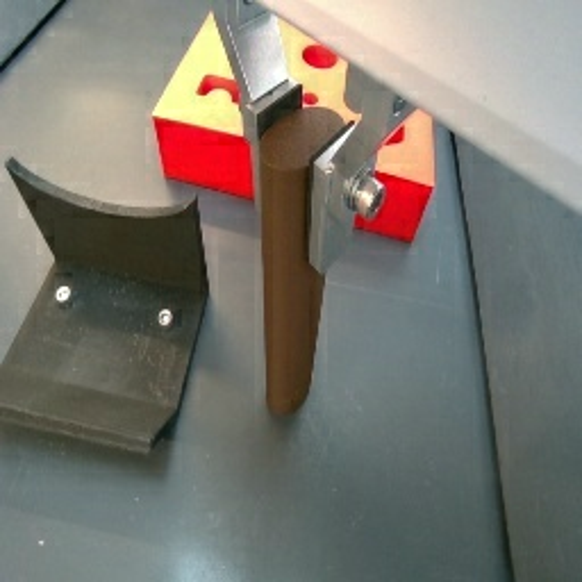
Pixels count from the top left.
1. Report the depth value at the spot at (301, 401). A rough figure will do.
0.23 m
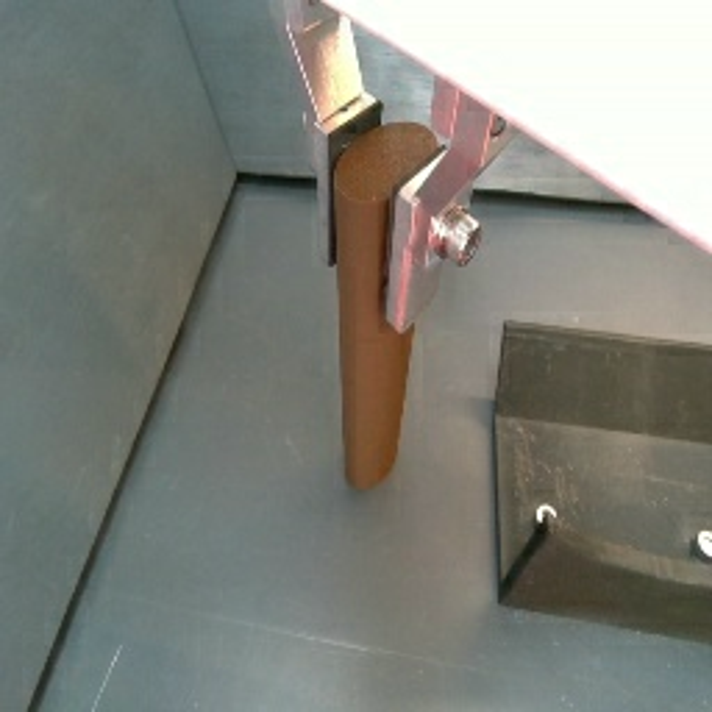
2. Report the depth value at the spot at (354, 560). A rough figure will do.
0.22 m
